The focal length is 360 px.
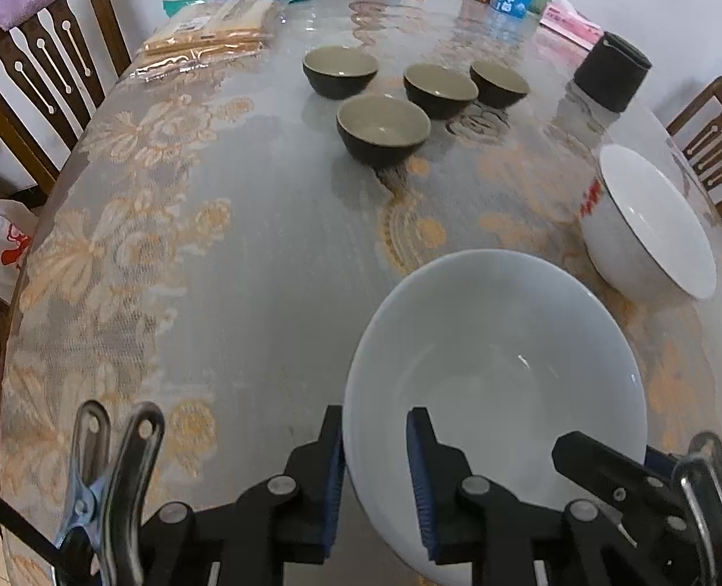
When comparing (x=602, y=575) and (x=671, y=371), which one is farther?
(x=671, y=371)

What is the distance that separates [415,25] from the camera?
37.7 centimetres

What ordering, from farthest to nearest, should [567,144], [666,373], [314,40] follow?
[314,40], [567,144], [666,373]

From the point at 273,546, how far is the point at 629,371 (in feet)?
0.49

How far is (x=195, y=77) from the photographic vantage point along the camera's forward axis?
27.1 cm

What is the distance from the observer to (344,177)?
0.22m

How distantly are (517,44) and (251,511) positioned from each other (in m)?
0.62

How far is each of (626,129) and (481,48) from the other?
0.23m

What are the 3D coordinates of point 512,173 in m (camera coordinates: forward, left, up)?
(0.252, -0.117, 0.097)

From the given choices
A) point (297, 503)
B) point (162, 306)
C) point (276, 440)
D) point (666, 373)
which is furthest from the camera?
point (666, 373)

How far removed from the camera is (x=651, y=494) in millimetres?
69

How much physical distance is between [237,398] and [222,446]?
0.02 metres

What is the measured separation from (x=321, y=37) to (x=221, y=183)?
25.1 centimetres

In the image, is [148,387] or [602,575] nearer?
[602,575]

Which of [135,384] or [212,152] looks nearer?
[135,384]

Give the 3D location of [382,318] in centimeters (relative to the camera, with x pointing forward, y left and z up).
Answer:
(12.8, -0.8, -0.9)

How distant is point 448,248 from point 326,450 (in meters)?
0.15

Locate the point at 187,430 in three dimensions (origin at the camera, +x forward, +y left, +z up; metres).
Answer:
(0.145, 0.083, -0.063)

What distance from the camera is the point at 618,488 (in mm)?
84

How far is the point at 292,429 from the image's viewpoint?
15.3cm

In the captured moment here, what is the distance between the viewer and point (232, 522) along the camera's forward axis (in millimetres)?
61

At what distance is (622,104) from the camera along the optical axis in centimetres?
35.9

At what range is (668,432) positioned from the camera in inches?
6.70
